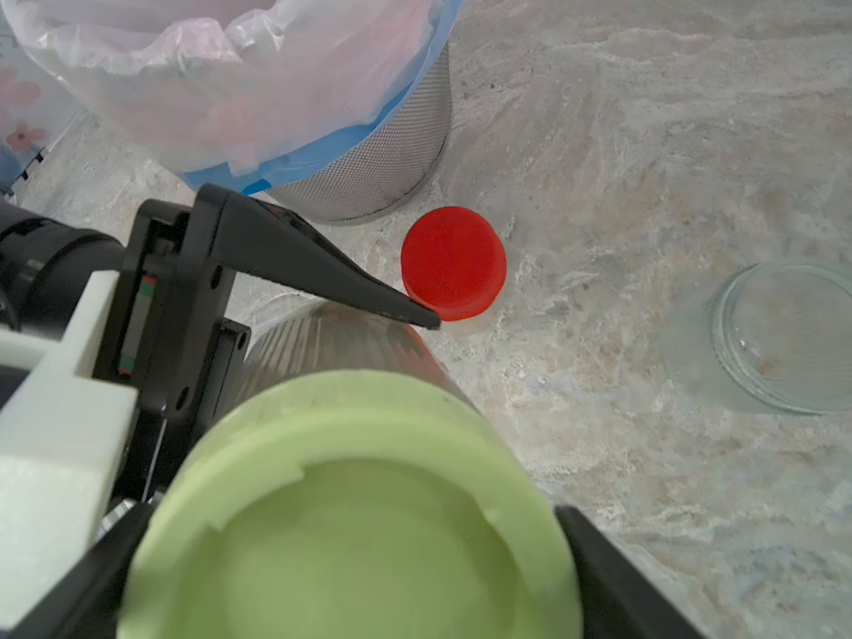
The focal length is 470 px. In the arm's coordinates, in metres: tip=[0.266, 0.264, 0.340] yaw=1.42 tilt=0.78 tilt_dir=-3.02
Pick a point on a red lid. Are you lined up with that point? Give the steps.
Red lid: pixel (455, 264)
Spot straight below the gripper: (462, 438)
Error right in the picture ~ 0.008 m
Error up in the picture ~ 0.107 m
Picture right, in the arm's axes = (cos(yaw), sin(yaw)) = (cos(1.42), sin(1.42)) = (0.150, 0.989)
Picture up, in the arm's axes = (-sin(yaw), cos(yaw)) = (-0.989, 0.150)
Move = error right * picture right + error up * picture up = 0.008 * (0.150, 0.989) + 0.107 * (-0.989, 0.150) = (-0.105, 0.024) m
Target = tip + move = (0.266, 0.264) + (-0.105, 0.024) = (0.161, 0.288) m
Length of the move = sqrt((-0.105)**2 + 0.024**2) = 0.108 m
Lined up (within 0.02 m)? 0.108 >= 0.02, so no
